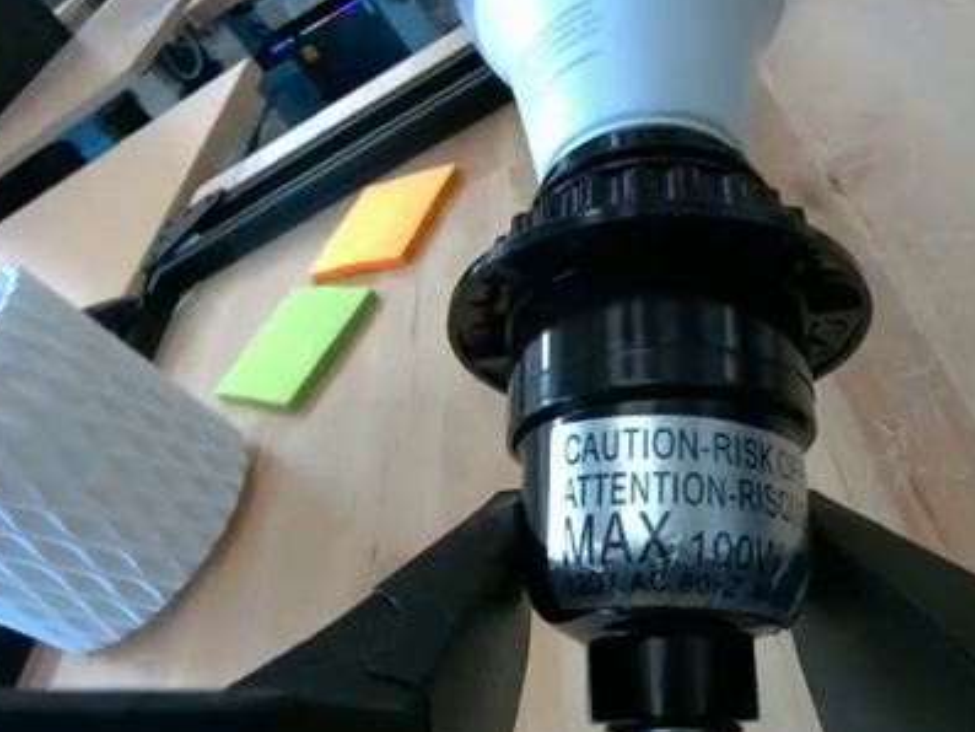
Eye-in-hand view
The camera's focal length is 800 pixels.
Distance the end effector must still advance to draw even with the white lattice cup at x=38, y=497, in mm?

About 155 millimeters.

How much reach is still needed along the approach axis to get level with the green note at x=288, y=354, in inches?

About 11.1 inches.

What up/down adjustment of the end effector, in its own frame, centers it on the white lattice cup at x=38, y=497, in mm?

77 millimeters down.

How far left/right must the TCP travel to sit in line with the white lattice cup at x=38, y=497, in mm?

211 millimeters to the left.

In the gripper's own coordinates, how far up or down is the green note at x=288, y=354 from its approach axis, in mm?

64 millimeters down.

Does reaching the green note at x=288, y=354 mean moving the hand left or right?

Left.

